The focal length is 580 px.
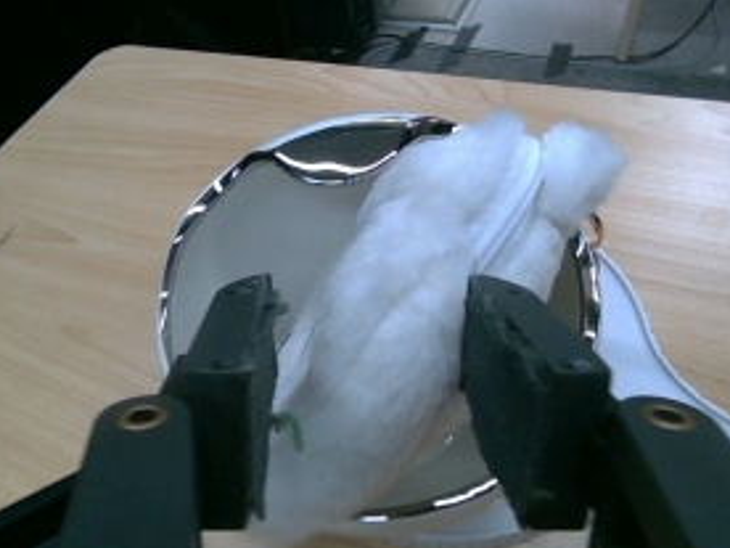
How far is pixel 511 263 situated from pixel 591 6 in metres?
1.669

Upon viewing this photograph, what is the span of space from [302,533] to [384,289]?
0.045 m

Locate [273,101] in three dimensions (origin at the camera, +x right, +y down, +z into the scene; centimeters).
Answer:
(-6.2, -11.6, 38.9)

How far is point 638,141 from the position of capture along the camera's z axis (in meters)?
0.323

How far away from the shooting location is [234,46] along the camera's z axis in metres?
1.343

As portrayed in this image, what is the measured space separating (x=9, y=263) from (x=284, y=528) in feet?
1.005

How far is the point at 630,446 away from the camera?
0.065 meters

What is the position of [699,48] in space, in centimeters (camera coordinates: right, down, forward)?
(75.8, -51.1, 137.6)

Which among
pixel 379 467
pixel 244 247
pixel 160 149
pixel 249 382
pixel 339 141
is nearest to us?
pixel 249 382

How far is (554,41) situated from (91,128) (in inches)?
52.98

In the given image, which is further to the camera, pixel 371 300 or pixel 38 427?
pixel 38 427

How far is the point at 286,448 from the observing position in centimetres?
9.2

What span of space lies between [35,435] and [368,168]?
20.5 cm

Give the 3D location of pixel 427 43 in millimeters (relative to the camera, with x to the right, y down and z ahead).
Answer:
(159, -600, 1531)

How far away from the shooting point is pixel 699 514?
5.5 centimetres

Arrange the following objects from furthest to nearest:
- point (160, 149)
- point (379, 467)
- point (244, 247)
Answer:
point (160, 149) > point (244, 247) > point (379, 467)

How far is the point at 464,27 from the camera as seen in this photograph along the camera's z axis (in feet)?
5.105

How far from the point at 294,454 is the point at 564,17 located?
5.489 ft

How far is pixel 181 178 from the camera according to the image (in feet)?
1.155

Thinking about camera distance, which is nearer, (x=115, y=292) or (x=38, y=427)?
(x=38, y=427)

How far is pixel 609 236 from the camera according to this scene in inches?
11.22

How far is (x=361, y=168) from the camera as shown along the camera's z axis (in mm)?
168

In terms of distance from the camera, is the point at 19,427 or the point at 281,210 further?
the point at 19,427
